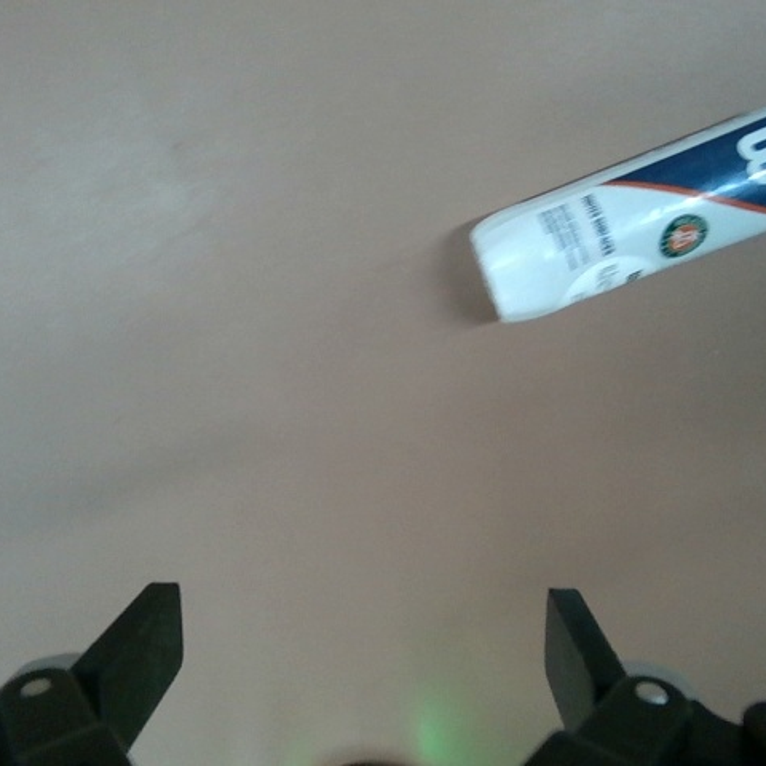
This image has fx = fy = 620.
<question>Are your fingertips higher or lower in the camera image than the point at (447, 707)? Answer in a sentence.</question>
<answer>The fingertips are higher in the camera image.</answer>
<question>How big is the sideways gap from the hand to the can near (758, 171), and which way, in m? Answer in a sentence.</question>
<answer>For the fingers to line up with the can near (758, 171), the hand should shift 0.217 m right.</answer>
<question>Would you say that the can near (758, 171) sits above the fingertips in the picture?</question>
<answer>Yes.</answer>
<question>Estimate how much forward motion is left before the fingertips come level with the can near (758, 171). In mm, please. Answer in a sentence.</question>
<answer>Moving straight along its axis, the tool tip reaches the level of the can near (758, 171) after 210 mm.</answer>
